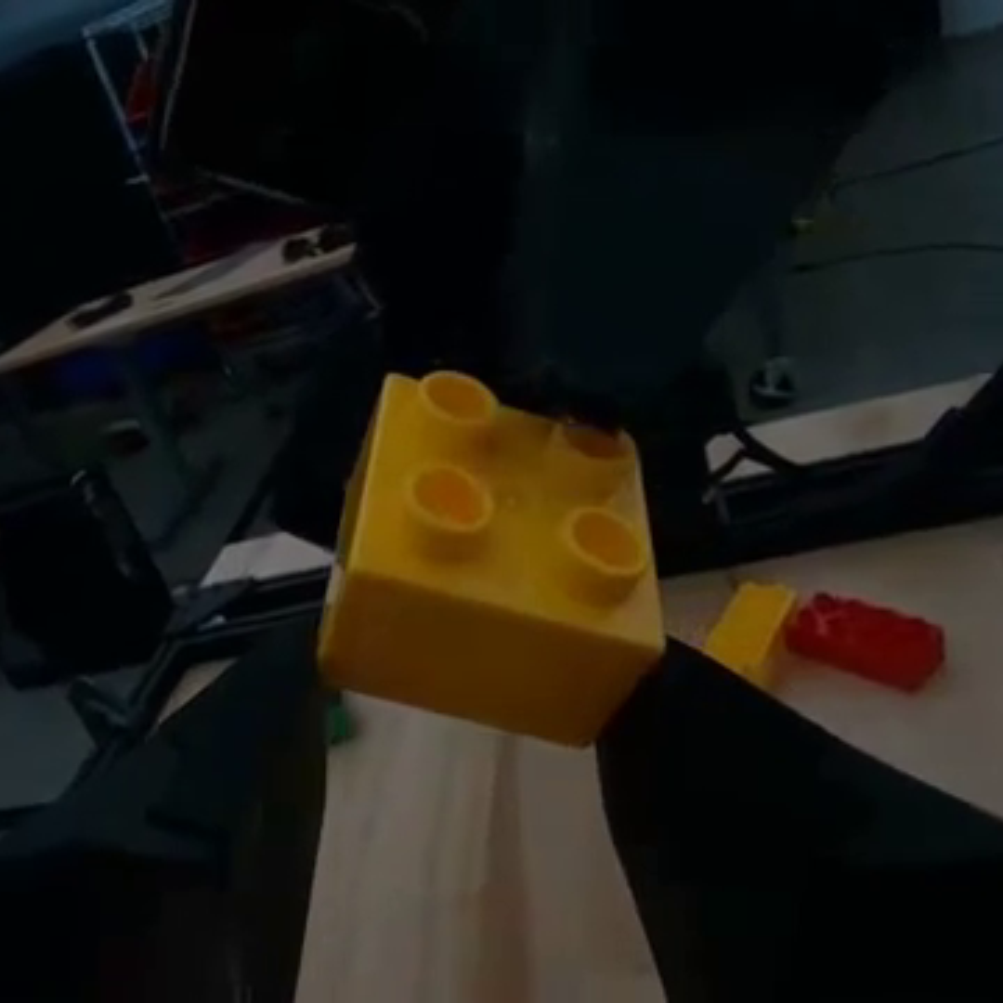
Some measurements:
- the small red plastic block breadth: 3.5 cm
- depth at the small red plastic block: 44.9 cm
